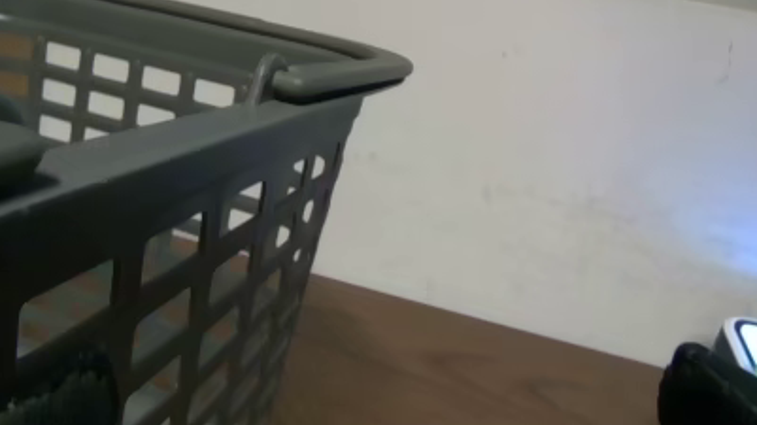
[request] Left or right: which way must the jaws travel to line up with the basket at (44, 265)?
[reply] Left, as far as I can tell.
